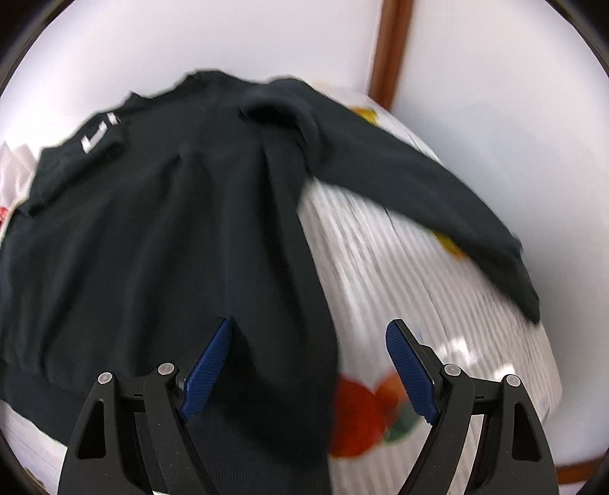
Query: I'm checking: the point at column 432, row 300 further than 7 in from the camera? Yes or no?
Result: No.
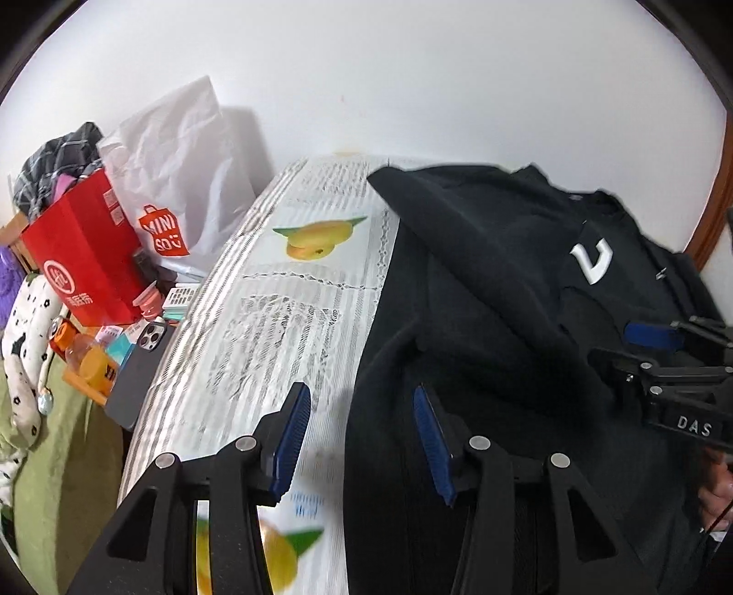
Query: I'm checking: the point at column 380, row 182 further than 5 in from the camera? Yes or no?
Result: Yes.
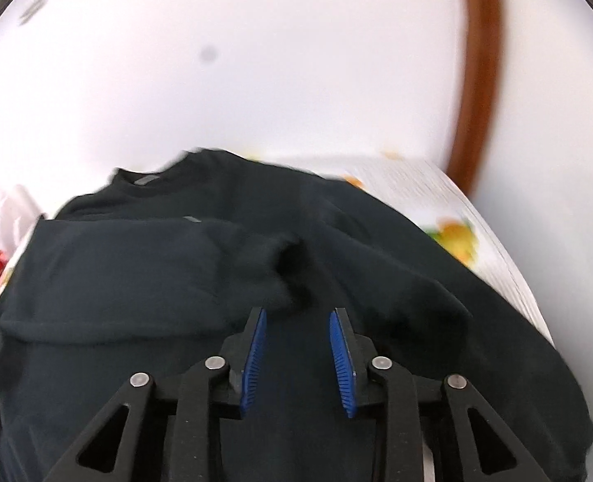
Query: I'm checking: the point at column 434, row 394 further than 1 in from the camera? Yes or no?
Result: Yes.
